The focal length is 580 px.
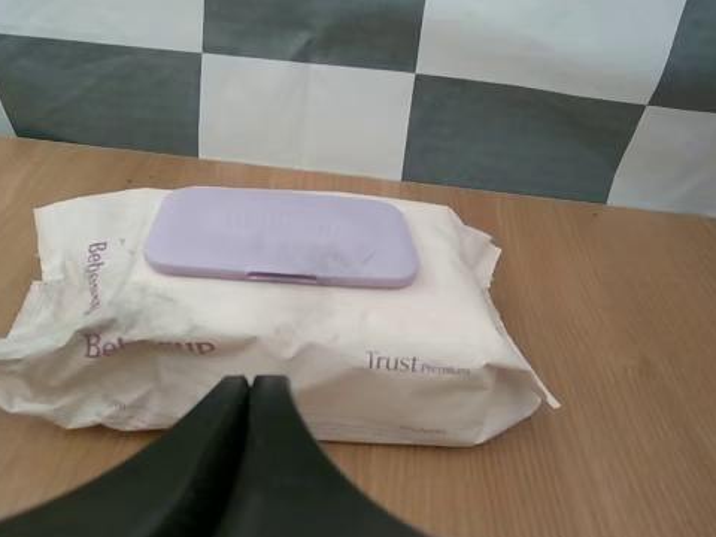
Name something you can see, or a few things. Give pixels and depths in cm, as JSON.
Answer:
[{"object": "lid", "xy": [282, 239], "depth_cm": 23.5}, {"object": "pack", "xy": [273, 312], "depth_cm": 21.2}]

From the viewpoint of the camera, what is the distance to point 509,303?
34.2 centimetres

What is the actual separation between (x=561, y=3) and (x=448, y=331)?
0.264 meters

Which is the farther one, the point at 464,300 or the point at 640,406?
the point at 640,406

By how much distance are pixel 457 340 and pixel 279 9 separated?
0.288m

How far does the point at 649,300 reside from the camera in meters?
0.358

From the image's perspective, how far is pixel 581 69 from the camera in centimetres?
39.0

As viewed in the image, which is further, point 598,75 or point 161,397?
point 598,75

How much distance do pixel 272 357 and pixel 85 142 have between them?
1.041ft

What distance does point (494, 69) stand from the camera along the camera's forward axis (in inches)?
15.74

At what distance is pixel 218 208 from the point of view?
251mm

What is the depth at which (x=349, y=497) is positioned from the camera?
0.226 ft

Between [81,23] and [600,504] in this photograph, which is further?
[81,23]

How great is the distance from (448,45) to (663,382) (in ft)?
0.814

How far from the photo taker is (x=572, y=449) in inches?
10.44

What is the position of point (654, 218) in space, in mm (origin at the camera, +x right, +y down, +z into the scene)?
(217, -37, 438)

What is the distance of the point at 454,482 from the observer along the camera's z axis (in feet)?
0.805

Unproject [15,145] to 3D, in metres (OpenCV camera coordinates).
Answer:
(-0.263, -0.094, 0.421)
